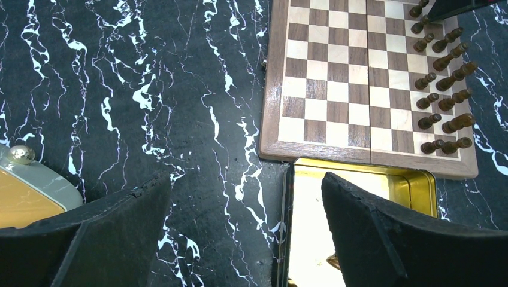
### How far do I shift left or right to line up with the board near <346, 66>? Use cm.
14.1 right

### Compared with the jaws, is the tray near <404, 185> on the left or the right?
right

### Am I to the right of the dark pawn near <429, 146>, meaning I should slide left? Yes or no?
No

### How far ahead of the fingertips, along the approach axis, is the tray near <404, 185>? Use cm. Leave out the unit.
9.5

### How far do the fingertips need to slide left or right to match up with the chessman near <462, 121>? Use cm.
26.7 right

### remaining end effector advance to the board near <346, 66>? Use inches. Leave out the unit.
9.5

